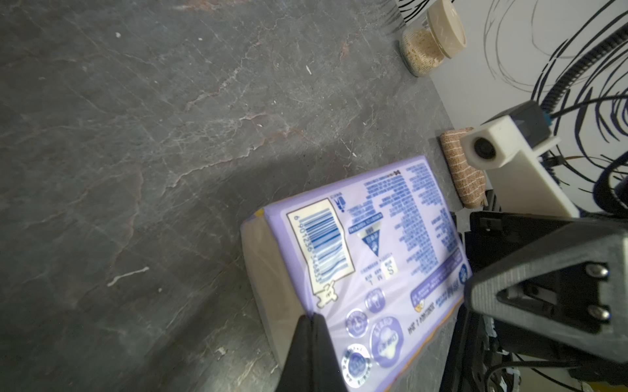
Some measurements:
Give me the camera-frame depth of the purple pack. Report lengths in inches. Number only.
4
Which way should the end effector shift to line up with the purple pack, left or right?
right
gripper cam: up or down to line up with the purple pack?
up
